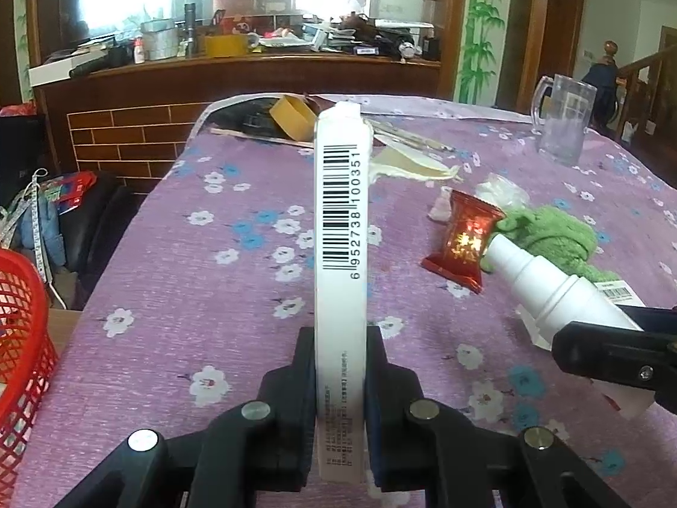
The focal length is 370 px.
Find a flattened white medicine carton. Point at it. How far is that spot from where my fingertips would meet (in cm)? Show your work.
Where the fingertips would meet: at (339, 338), depth ≈ 13.1 cm
Flattened white medicine carton: at (340, 225), depth ≈ 9.6 cm
Forward = object depth − fingertip depth = 9.6 − 13.1 = -3.5 cm
Right of the fingertips ≈ 0.0 cm
Down from the fingertips ≈ -3.9 cm
Straight-line distance = √(forward² + right² + down²) = √((-3.5)² + 0.0² + (-3.9)²) = 5.2 cm
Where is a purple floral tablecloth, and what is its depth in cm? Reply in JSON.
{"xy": [223, 322], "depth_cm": 22.7}
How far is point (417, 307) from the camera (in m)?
0.25
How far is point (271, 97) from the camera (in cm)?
58.6
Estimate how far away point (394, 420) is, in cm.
7.7
